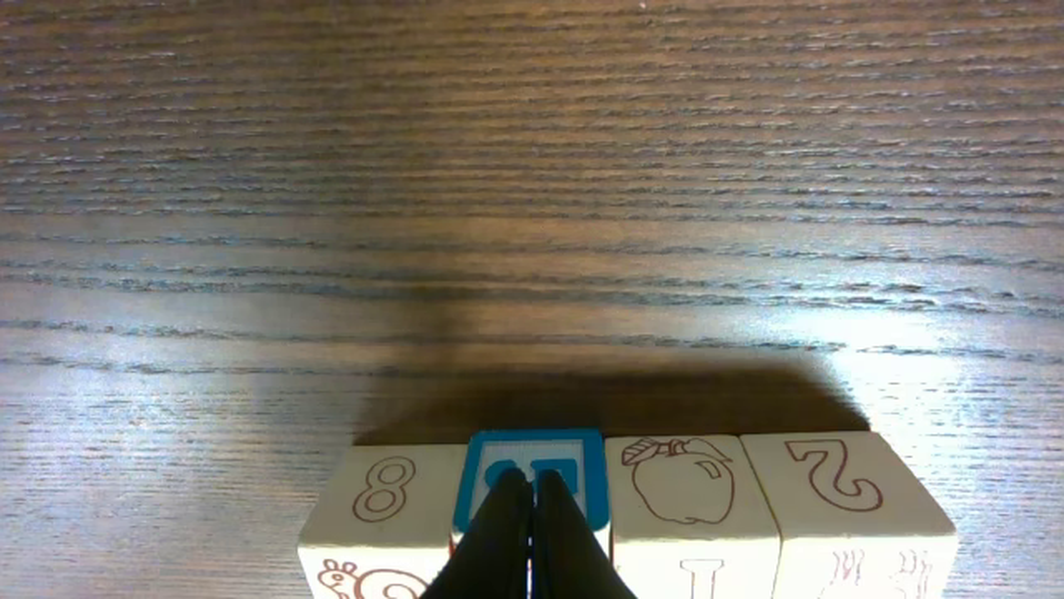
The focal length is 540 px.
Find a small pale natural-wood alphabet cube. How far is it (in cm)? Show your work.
Pixel: (866, 526)
Edge pixels: (775, 515), (946, 515)
Size in the image = 946 - 775 = 171 px
Physical size ~ 3.1 cm
Distance = focal length * physical size / size in the image = 540 * 3.1 / 171 = 9.8 cm
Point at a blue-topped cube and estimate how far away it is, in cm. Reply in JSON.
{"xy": [562, 450], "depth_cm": 11.7}
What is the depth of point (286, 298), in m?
0.115
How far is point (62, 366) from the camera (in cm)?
12.6
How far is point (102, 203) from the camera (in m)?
0.108
